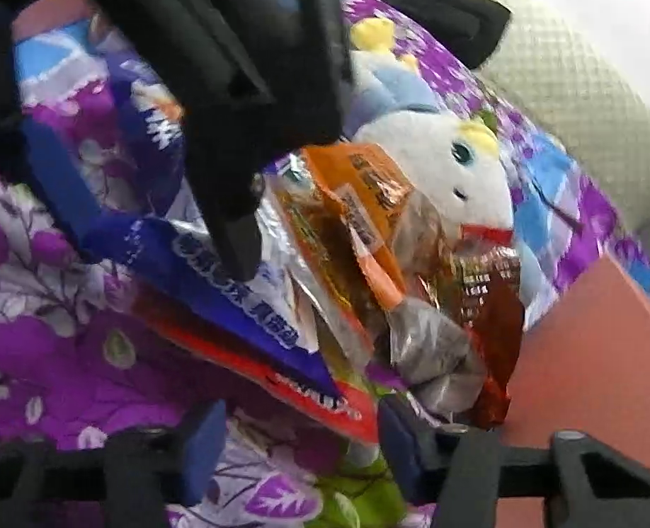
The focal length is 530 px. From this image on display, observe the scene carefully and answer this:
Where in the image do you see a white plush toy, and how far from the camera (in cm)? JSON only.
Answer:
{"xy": [442, 176], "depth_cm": 34.8}

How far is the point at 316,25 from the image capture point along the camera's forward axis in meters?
0.093

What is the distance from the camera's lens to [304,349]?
188mm

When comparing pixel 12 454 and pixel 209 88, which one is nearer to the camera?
pixel 12 454

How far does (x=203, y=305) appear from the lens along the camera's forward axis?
0.168 meters

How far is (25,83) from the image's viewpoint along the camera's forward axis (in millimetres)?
243

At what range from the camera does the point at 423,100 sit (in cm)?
41.3

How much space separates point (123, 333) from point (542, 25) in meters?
1.965

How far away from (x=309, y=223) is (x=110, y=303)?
0.108 m

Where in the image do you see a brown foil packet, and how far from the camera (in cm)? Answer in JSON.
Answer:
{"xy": [495, 303], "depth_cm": 28.9}

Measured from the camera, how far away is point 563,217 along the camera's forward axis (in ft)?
2.172

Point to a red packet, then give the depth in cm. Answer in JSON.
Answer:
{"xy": [264, 369], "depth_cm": 17.7}

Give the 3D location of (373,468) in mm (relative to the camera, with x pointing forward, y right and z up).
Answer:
(193, 19, -79)

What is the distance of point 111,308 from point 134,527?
0.131 metres

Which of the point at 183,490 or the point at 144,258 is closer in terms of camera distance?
the point at 183,490

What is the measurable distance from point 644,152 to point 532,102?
0.506 m

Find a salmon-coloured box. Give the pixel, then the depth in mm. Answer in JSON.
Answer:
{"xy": [647, 381], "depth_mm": 199}

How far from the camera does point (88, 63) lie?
0.966ft

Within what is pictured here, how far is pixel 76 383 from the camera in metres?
0.149

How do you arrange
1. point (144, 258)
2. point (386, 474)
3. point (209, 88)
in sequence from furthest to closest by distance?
point (386, 474)
point (144, 258)
point (209, 88)

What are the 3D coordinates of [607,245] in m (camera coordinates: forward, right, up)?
(0.684, 0.410, 0.030)
